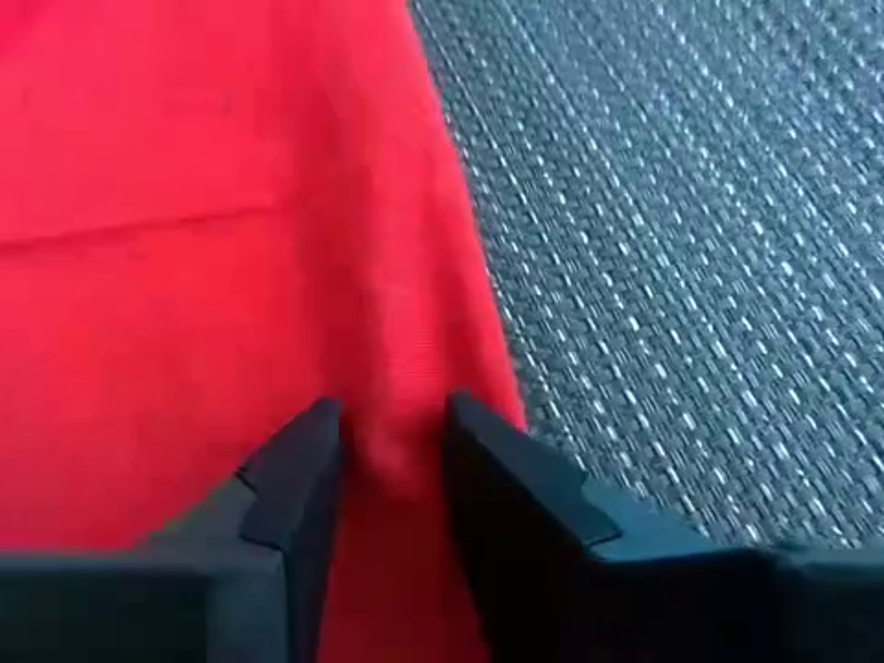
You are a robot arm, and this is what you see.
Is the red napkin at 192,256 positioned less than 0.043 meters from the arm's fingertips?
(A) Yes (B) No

(B)

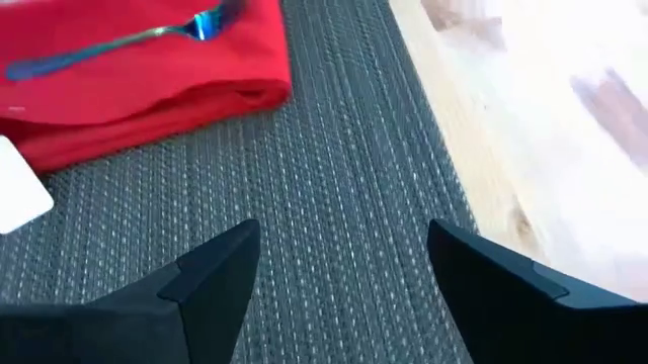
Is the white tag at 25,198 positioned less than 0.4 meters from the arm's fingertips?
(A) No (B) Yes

(B)

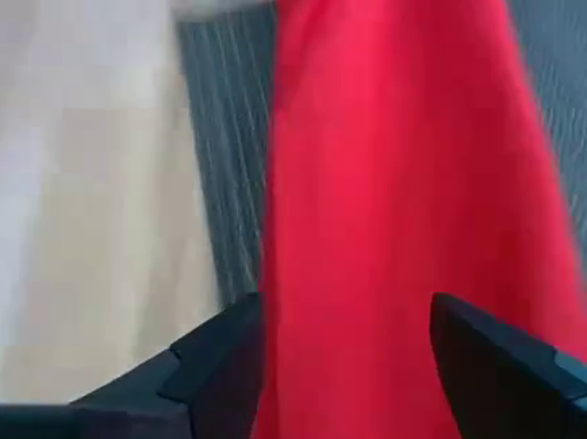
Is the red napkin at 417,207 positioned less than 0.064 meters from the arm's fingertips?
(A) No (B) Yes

(A)

